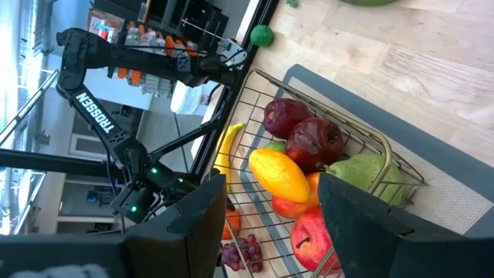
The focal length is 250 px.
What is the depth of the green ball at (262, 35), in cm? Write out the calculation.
Physical size ≈ 5.6 cm
Edge pixels: (250, 35), (273, 35)
Apparent size = 273 − 250 = 23 px
Depth = focal length × physical size ÷ apparent size = 250 × 5.6 ÷ 23 = 60.9 cm
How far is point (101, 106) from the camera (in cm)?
51.8
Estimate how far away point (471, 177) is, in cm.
23.4
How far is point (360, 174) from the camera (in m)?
0.256
